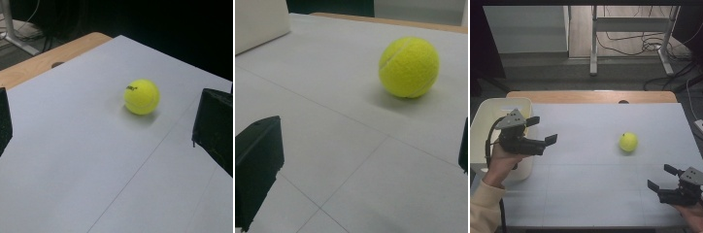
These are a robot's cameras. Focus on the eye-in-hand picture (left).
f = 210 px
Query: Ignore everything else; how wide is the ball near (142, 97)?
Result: Around 6.5 centimetres, I'd say.
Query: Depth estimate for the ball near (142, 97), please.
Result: Approximately 37.5 centimetres.
